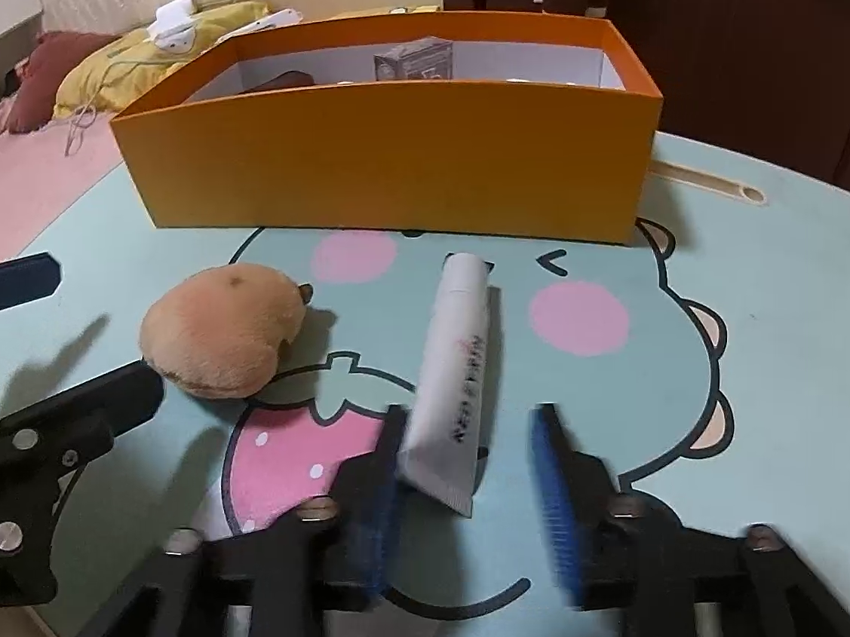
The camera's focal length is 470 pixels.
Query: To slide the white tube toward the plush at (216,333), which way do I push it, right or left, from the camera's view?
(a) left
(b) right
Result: (a)
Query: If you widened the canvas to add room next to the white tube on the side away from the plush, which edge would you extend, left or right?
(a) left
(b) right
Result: (b)
